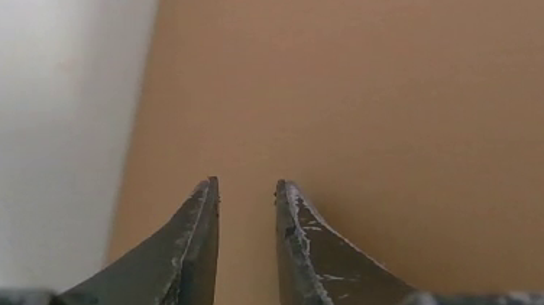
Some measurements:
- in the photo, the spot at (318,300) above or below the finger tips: below
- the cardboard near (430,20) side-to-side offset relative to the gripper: right: 5cm
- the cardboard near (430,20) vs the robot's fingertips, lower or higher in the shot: higher
